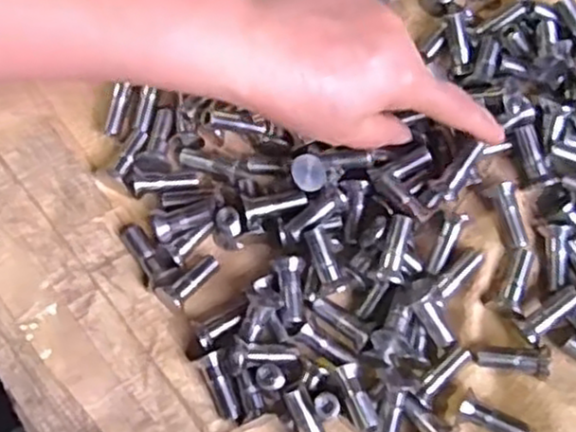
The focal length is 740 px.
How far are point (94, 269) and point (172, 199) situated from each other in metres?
0.06

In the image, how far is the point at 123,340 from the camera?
0.39m

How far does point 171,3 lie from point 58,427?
214 mm

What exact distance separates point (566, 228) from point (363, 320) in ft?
0.39

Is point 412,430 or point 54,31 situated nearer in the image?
point 54,31

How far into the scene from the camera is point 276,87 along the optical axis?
1.044 ft

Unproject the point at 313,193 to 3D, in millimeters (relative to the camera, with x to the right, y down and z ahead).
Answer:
(13, -12, 394)

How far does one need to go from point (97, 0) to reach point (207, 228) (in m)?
0.16

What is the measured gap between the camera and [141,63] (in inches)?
11.67

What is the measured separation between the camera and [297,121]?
1.098ft

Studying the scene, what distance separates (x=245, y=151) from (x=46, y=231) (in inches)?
4.55

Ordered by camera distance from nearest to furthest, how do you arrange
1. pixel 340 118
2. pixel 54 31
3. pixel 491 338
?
1. pixel 54 31
2. pixel 340 118
3. pixel 491 338

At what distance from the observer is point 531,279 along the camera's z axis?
0.39 metres

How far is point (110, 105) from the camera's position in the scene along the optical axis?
428 millimetres

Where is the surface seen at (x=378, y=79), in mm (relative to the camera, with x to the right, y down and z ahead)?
(41, -62, 331)

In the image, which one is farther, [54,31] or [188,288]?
[188,288]

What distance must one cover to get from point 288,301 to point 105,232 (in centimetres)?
10.8

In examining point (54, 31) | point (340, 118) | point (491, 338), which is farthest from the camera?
point (491, 338)

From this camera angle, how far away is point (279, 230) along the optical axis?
1.298 feet

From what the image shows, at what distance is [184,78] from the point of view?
305 mm

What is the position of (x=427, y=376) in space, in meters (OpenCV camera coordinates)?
(0.070, 0.080, 0.366)

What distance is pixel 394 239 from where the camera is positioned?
1.221 ft

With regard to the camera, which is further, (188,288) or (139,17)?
(188,288)
